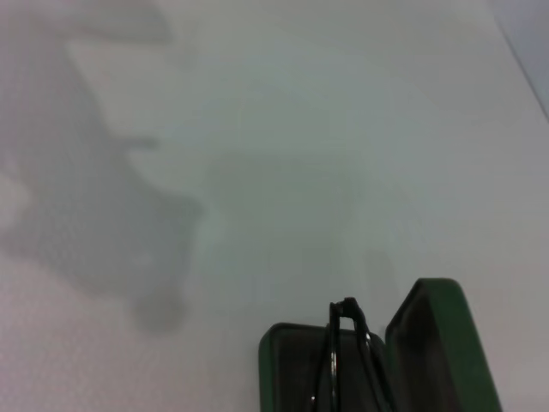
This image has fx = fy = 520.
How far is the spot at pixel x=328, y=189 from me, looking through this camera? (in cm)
32.3 cm.
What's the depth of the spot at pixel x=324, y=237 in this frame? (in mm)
I'd say 299 mm.
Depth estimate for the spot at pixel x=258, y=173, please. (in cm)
About 30.6 cm.
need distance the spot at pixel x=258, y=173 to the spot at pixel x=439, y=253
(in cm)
Estimated: 12.6 cm.
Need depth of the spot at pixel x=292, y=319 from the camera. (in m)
The camera is 0.260 m from the spot at pixel x=292, y=319.
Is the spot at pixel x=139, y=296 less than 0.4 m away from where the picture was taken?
Yes
